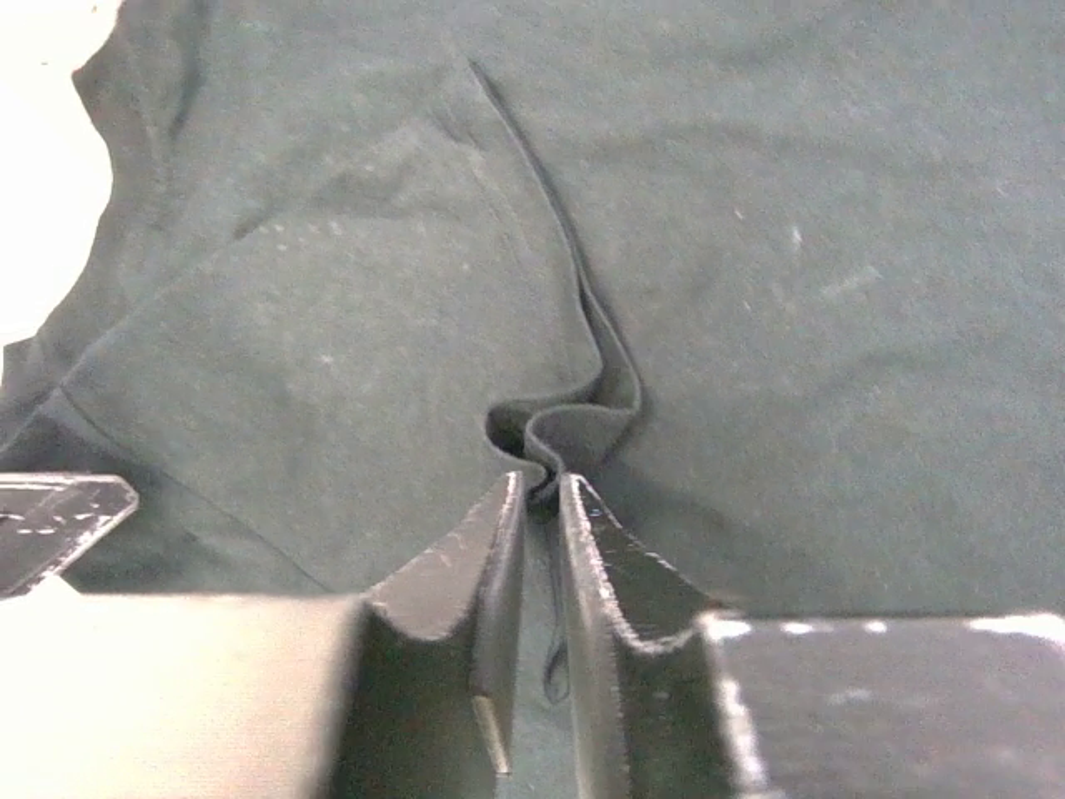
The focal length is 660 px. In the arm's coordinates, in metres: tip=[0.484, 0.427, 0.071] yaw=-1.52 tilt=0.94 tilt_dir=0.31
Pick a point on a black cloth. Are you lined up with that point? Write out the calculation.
Black cloth: pixel (566, 416)
Where the gripper would land if lowered vertically: (594, 473)
Offset right in the picture ~ -0.004 m
Offset up in the picture ~ 0.016 m
Picture right, in the arm's axes = (cos(yaw), sin(yaw)) = (cos(-1.52), sin(-1.52)) = (0.051, -0.999)
Picture up, in the arm's axes = (-sin(yaw), cos(yaw)) = (0.999, 0.051)
Move = offset right * picture right + offset up * picture up = -0.004 * (0.051, -0.999) + 0.016 * (0.999, 0.051) = (0.016, 0.005) m
New position = tip + move = (0.484, 0.427) + (0.016, 0.005) = (0.500, 0.432) m
Length of the move = sqrt(0.016**2 + 0.005**2) = 0.017 m
Lined up (within 0.02 m)? 0.017 < 0.02, so yes
